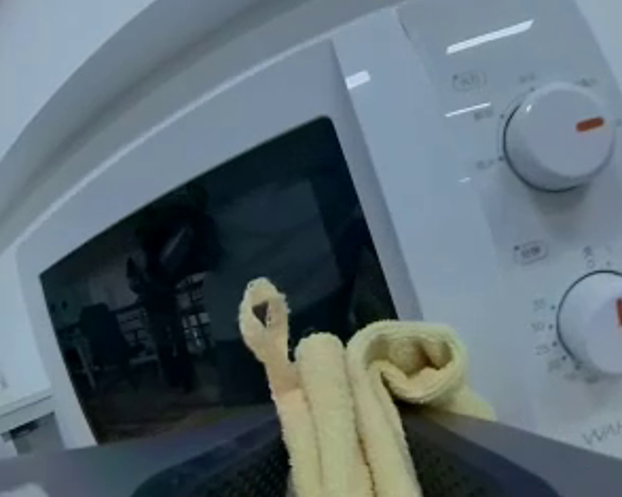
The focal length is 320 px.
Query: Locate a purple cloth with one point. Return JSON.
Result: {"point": null}
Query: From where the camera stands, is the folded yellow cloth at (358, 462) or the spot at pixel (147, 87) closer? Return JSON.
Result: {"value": "folded yellow cloth at (358, 462)"}
